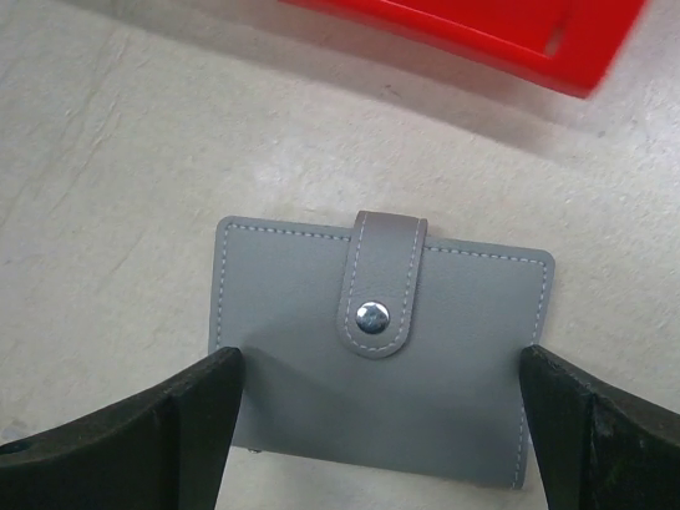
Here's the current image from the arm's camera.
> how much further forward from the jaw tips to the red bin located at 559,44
about 3.8 centimetres
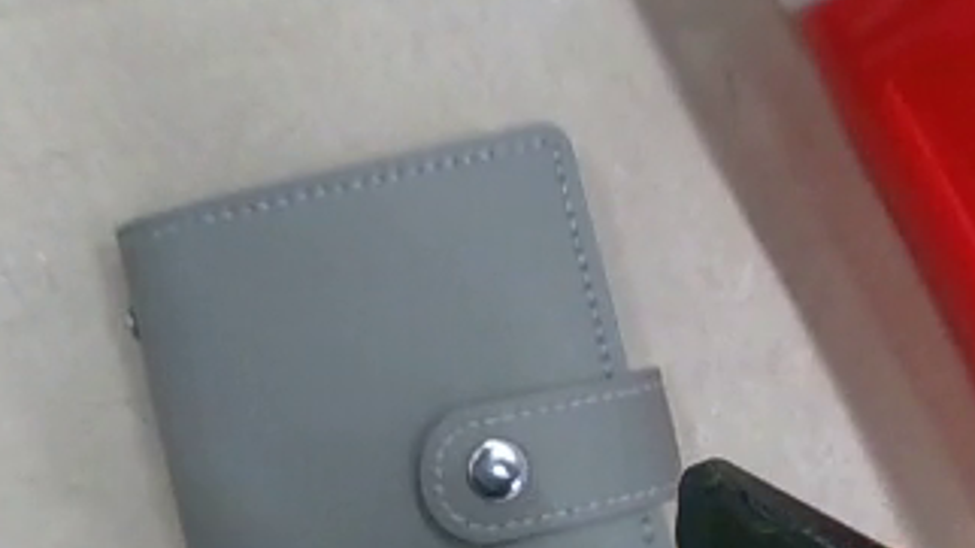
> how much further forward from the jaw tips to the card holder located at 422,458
about 2.5 centimetres
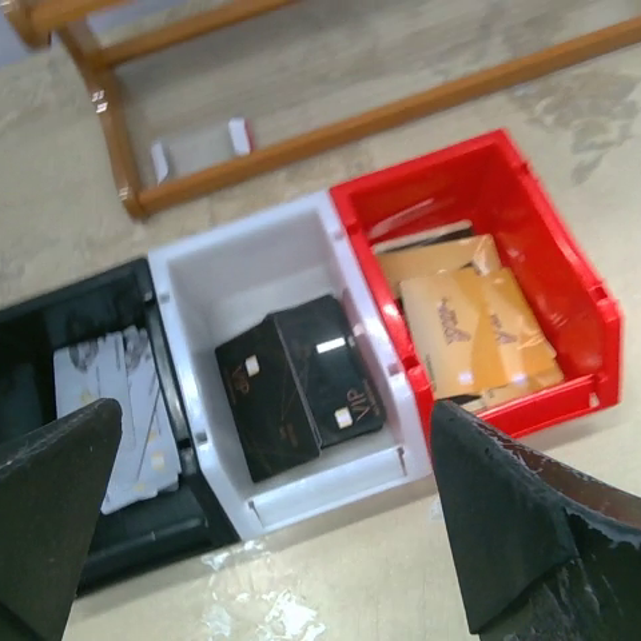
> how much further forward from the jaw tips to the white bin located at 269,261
about 19.9 centimetres
